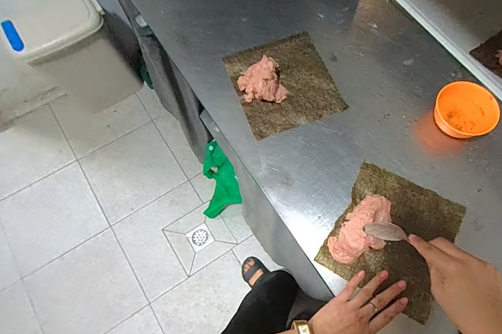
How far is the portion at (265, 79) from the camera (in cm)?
52.1
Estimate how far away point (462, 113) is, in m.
0.481
